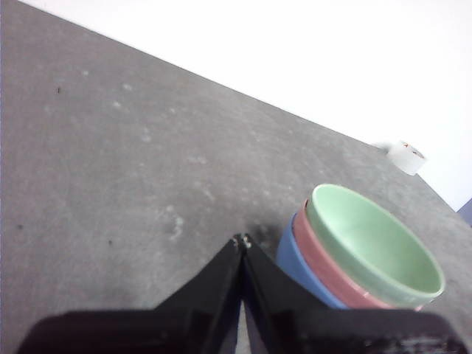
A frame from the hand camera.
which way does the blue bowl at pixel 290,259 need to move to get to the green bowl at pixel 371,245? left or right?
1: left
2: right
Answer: 2: right
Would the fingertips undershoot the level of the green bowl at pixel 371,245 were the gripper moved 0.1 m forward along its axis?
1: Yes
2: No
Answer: 1: Yes
